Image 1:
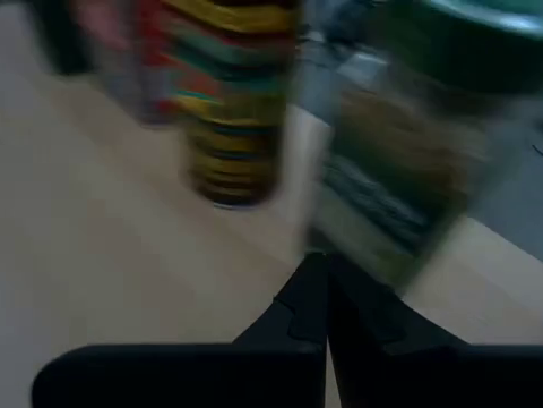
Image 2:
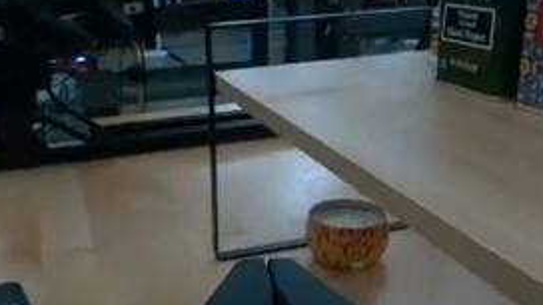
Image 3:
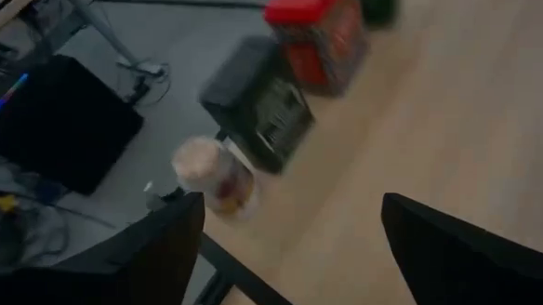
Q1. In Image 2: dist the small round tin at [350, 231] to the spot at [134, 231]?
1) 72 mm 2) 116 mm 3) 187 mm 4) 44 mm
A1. 3) 187 mm

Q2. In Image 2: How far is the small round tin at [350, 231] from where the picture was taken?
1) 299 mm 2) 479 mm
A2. 2) 479 mm

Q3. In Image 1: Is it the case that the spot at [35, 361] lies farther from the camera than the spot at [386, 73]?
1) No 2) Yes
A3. 2) Yes

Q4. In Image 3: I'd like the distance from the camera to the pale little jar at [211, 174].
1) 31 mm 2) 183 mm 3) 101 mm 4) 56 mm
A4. 2) 183 mm

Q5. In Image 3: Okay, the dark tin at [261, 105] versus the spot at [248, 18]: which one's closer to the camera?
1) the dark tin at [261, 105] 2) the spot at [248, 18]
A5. 1) the dark tin at [261, 105]

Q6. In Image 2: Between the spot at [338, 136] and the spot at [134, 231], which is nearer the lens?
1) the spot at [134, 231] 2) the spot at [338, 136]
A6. 2) the spot at [338, 136]

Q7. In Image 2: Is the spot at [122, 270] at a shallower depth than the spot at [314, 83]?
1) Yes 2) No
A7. 2) No

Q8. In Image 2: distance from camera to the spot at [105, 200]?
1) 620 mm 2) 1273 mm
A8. 1) 620 mm

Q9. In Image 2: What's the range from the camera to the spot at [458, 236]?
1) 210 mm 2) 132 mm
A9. 1) 210 mm

